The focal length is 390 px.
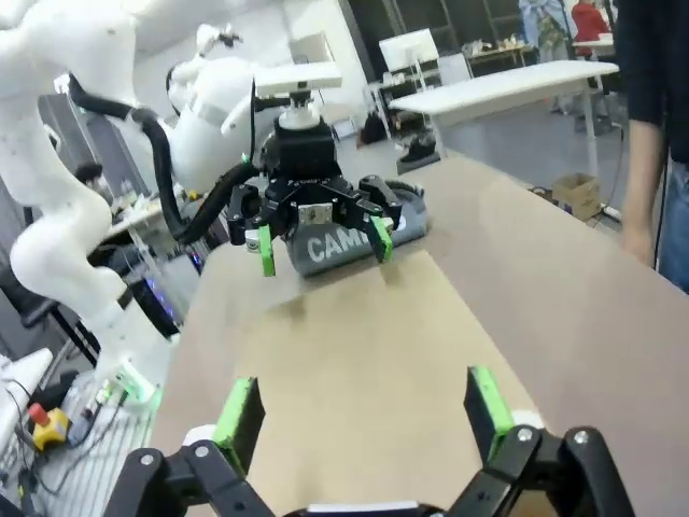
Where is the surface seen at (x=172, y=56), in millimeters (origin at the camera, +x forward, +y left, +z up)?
(4856, 2582, 3165)

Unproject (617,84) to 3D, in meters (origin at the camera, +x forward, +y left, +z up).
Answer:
(3.035, -2.864, 1.913)

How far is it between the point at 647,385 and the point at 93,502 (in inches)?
29.92

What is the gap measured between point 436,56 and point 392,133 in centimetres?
108.4

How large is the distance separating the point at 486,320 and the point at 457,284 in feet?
0.247

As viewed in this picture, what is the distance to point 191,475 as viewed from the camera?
0.298ft

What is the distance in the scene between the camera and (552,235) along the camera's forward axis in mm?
459

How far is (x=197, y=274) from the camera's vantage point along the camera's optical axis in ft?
7.721

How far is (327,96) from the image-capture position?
5.521 m

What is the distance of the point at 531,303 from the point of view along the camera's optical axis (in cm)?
37.5

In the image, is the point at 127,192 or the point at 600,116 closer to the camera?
the point at 127,192

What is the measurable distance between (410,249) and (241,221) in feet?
0.943

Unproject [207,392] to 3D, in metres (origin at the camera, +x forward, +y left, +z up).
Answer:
(0.422, 0.162, -0.148)

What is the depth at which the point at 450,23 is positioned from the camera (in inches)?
198.86

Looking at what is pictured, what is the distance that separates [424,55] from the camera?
397.6 cm

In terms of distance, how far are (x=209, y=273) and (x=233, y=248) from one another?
3.44 inches

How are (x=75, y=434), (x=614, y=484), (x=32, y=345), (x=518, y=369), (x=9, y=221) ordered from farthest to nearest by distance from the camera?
1. (x=9, y=221)
2. (x=32, y=345)
3. (x=75, y=434)
4. (x=518, y=369)
5. (x=614, y=484)

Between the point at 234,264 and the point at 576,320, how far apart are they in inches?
23.06

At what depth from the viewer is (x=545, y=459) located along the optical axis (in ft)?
0.288

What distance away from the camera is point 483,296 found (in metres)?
0.410

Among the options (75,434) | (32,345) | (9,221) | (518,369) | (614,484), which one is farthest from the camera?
(9,221)

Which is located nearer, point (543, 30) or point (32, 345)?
point (32, 345)

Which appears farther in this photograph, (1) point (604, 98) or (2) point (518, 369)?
(1) point (604, 98)
